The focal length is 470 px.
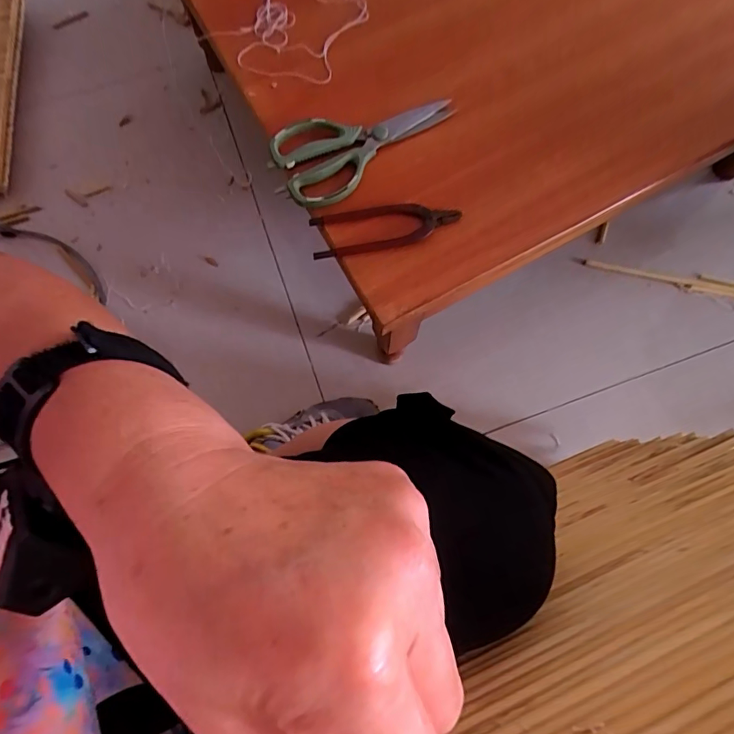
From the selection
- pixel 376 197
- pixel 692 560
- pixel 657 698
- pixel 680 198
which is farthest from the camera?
pixel 680 198

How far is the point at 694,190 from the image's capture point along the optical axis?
2.521ft

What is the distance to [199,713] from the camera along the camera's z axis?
0.106 meters

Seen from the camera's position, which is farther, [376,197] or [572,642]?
[376,197]

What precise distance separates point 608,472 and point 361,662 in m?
0.456

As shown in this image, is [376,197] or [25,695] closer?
[25,695]

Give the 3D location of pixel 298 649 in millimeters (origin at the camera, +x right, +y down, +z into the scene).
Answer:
(-13, 56, 94)

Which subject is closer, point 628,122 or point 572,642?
point 572,642

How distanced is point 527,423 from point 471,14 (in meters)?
0.515

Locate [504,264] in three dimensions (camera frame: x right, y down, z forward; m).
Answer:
(0.140, -0.105, 0.483)

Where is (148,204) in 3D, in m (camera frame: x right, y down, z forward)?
(-0.367, -0.273, 0.795)

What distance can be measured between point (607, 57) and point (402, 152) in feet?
0.826

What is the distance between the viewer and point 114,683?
268mm

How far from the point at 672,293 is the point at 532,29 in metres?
0.434

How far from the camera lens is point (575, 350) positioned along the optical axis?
699mm

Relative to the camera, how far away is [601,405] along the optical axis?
0.682m

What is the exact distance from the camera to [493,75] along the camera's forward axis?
541 millimetres

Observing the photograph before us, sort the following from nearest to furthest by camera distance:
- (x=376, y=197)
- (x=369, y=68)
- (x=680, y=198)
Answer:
(x=376, y=197) < (x=369, y=68) < (x=680, y=198)

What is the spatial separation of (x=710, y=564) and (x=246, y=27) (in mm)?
700

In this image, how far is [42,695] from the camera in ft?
0.648

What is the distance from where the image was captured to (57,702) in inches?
8.04

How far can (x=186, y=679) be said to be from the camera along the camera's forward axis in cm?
10.3

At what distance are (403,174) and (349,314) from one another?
25.6 cm
